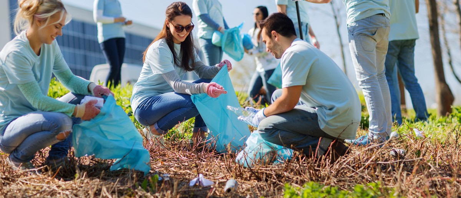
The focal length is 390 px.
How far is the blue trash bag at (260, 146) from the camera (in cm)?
263.5
